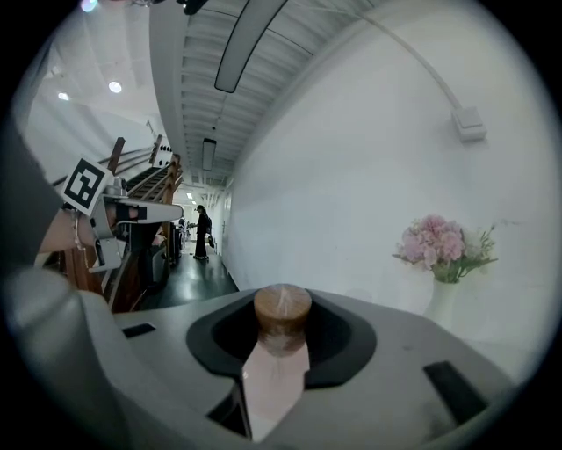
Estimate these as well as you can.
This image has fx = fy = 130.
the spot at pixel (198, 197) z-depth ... 16 feet
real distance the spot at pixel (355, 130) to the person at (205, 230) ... 14 feet
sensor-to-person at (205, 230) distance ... 12 feet
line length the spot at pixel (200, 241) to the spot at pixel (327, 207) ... 14 feet
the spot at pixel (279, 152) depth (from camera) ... 3 feet
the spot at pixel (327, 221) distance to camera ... 2 feet
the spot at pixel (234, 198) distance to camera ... 9 feet
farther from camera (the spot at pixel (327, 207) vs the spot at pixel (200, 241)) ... the spot at pixel (200, 241)
